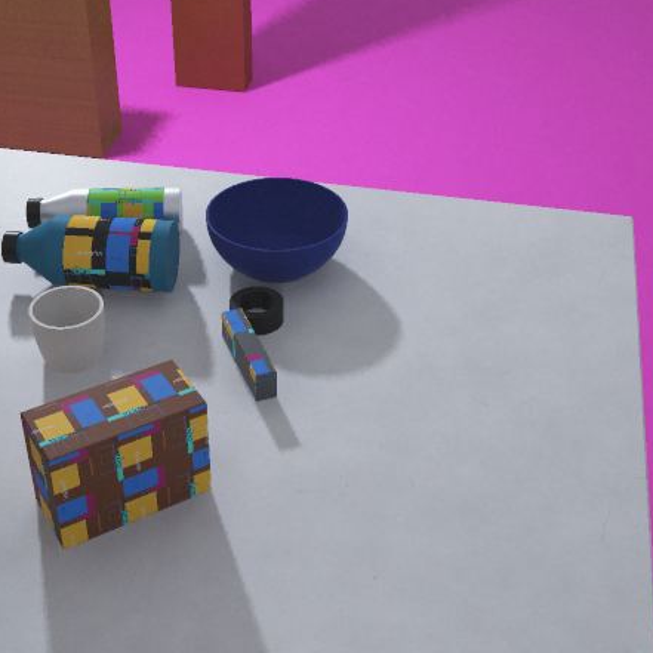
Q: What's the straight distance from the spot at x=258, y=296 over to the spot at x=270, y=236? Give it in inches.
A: 4 inches
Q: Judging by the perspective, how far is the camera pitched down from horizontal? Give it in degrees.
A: 37 degrees
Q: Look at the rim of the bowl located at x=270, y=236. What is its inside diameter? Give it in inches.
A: 5 inches
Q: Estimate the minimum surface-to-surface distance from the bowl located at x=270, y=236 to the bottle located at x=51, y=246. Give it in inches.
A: 1 inch
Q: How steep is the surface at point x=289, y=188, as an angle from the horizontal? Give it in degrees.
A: 82 degrees
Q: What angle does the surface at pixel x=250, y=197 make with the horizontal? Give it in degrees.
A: 75 degrees
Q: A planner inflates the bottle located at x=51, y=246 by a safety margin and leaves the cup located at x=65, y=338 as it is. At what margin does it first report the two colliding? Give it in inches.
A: 2 inches
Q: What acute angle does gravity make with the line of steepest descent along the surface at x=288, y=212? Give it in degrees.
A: 32 degrees
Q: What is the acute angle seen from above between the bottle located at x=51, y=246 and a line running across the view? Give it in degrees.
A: 4 degrees
